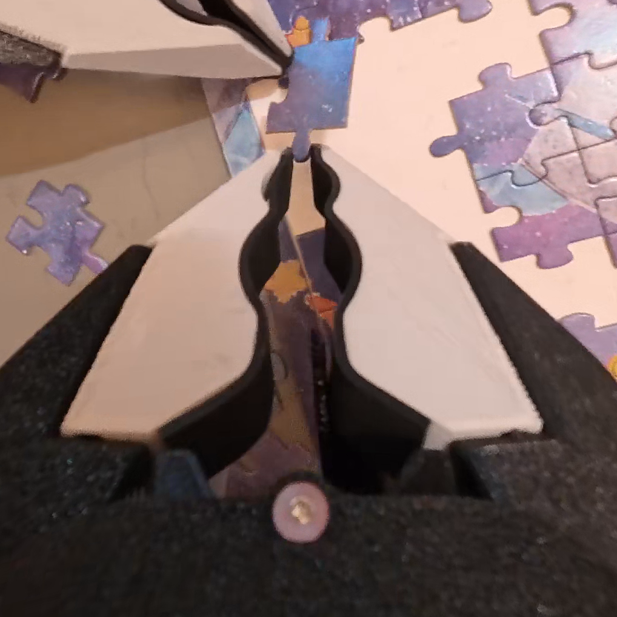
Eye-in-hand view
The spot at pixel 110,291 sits 3.4 inches from the camera.
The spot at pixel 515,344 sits 3.1 inches from the camera.
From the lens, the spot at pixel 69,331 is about 3.1 inches away.
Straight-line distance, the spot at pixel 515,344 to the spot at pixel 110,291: 2.6 inches.
